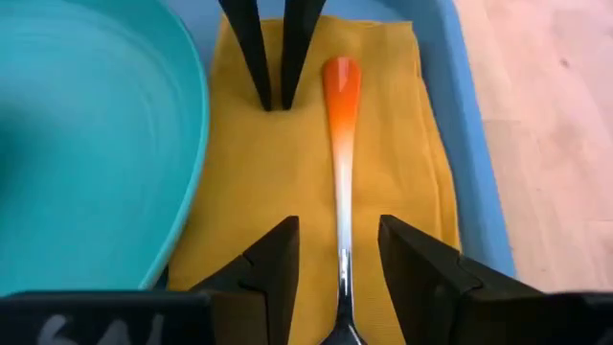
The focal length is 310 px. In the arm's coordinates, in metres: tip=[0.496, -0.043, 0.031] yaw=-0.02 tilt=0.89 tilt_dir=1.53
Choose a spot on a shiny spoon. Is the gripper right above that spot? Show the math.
Shiny spoon: pixel (341, 68)
Where the gripper would land: (332, 246)
Gap right in the picture ≈ 0.008 m
Gap up in the picture ≈ 0.096 m
Picture right, in the arm's axes = (cos(yaw), sin(yaw)) = (cos(-0.02), sin(-0.02)) = (1.000, -0.020)
Picture up, in the arm's axes = (-sin(yaw), cos(yaw)) = (0.020, 1.000)
Move = gap right × picture right + gap up × picture up = 0.008 × (1.000, -0.020) + 0.096 × (0.020, 1.000) = (0.010, 0.096) m
New position = tip + move = (0.496, -0.043) + (0.010, 0.096) = (0.506, 0.053) m
Length of the move = √(0.010² + 0.096²) = 0.097 m
Lined up (within 0.02 m)? 0.097 ≥ 0.02, so no
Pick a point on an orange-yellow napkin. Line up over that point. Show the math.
Orange-yellow napkin: pixel (266, 175)
Where the gripper would land: (332, 246)
Gap right in the picture ≈ -0.029 m
Gap up in the picture ≈ 0.033 m
Picture right, in the arm's axes = (cos(yaw), sin(yaw)) = (cos(-0.02), sin(-0.02)) = (1.000, -0.020)
Picture up, in the arm's axes = (-sin(yaw), cos(yaw)) = (0.020, 1.000)
Move = gap right × picture right + gap up × picture up = -0.029 × (1.000, -0.020) + 0.033 × (0.020, 1.000) = (-0.028, 0.034) m
New position = tip + move = (0.496, -0.043) + (-0.028, 0.034) = (0.468, -0.009) m
Length of the move = √((-0.028)² + 0.034²) = 0.044 m
Lined up already (within 0.02 m)? 0.044 ≥ 0.02, so no
